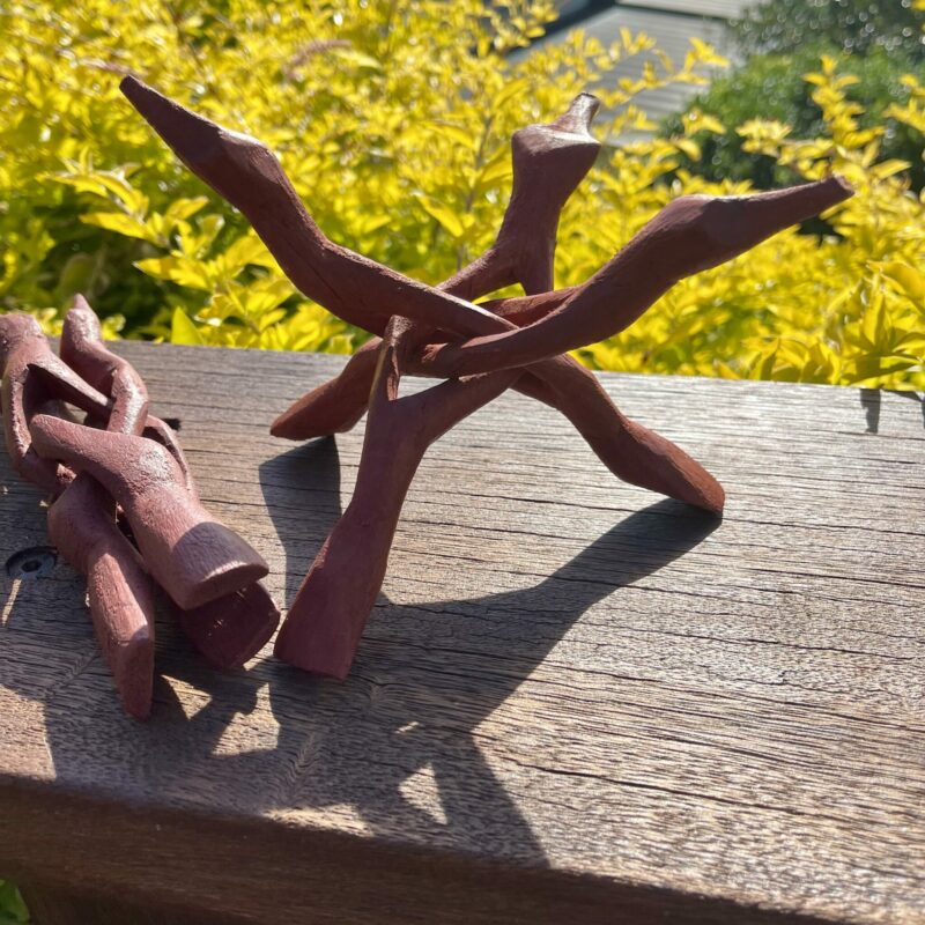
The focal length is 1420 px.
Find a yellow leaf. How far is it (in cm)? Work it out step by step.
Position in the image: (120, 224)
Opposite edges: (81, 215), (157, 237)
Apparent size = sqrt((157 - 81)^2 + (237 - 215)^2) = 79 px
Real size: about 2.9 cm
Depth = focal length * real size / apparent size = 1420 * 2.9 / 79 = 52.1 cm
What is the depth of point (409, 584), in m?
0.356
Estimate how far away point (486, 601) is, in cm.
34.9
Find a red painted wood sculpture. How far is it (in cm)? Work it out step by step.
Position in the image: (468, 338)
Opposite edges: (272, 430), (844, 182)
Apparent size = sqrt((844 - 272)^2 + (430 - 182)^2) = 623 px
Real size: about 14.6 cm
Depth = focal length * real size / apparent size = 1420 * 14.6 / 623 = 33.3 cm
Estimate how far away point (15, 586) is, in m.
0.351
